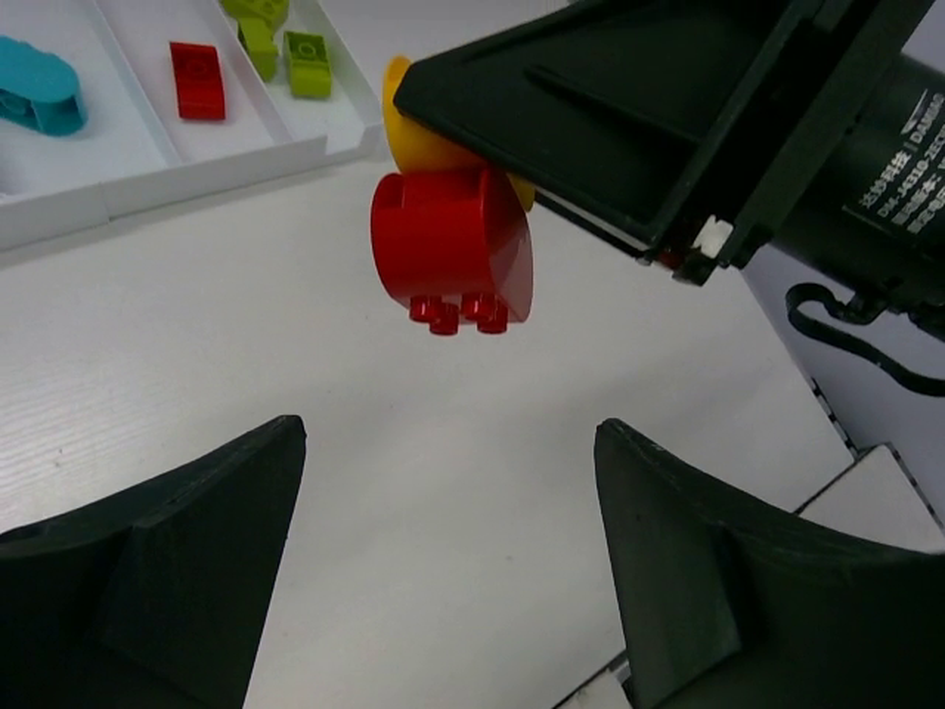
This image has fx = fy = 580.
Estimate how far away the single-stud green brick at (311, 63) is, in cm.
45.0
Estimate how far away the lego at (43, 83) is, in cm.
34.8
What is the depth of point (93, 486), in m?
0.32
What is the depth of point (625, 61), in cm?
13.3
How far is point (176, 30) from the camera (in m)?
0.44
